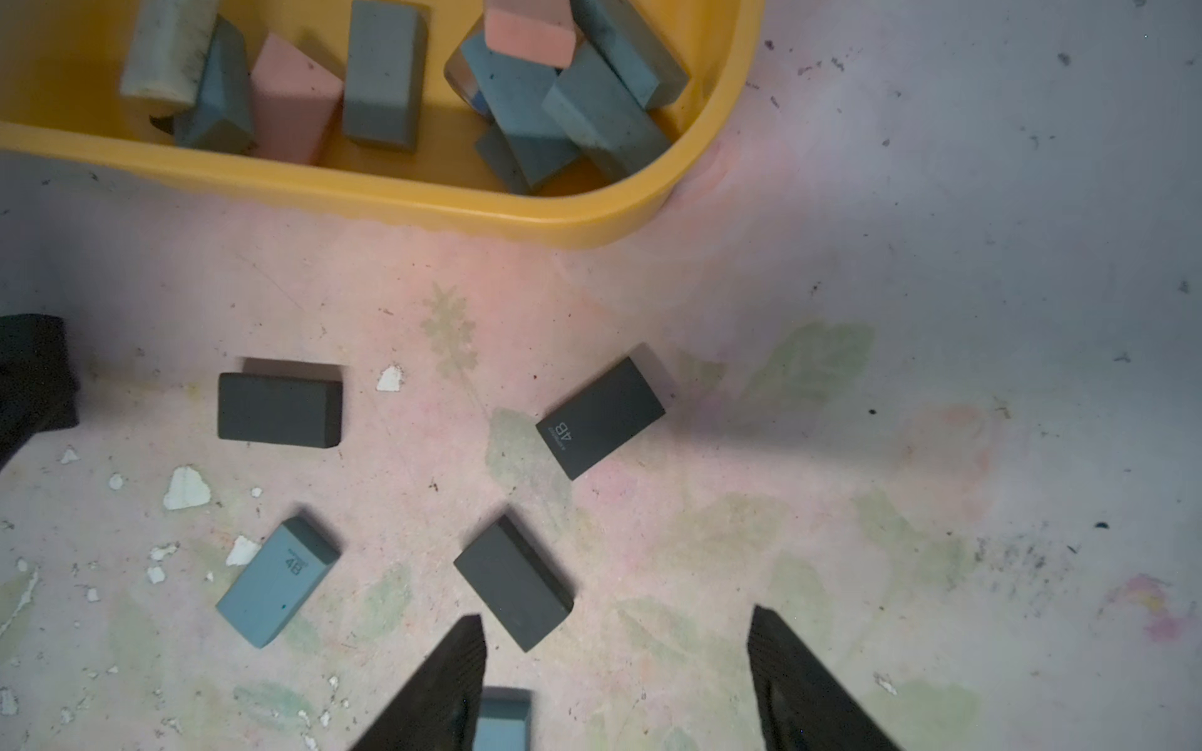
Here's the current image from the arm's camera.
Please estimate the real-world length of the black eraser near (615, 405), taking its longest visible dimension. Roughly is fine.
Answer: 4 cm
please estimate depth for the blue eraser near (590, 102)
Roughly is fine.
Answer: 13 cm
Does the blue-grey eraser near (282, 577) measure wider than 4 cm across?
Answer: no
